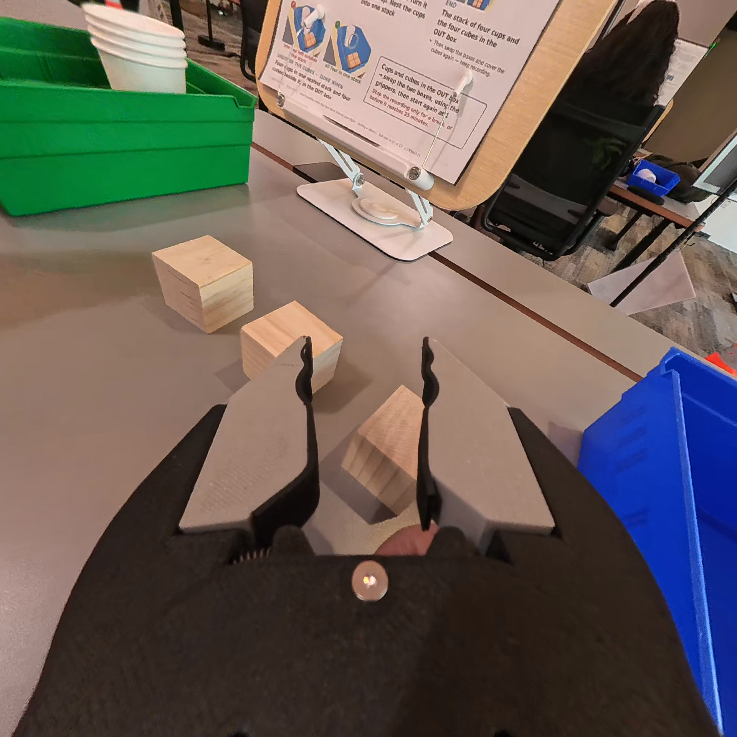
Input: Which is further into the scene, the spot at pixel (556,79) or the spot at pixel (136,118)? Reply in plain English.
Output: The spot at pixel (136,118) sits farther back.
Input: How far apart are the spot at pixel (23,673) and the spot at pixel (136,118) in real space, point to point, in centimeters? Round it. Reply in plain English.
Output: About 42 cm.
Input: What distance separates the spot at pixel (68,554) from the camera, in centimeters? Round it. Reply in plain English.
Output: I'd say 15 cm.
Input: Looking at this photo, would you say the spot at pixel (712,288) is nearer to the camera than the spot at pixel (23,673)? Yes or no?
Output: no
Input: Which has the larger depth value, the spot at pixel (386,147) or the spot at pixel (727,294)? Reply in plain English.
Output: Probably the spot at pixel (727,294).
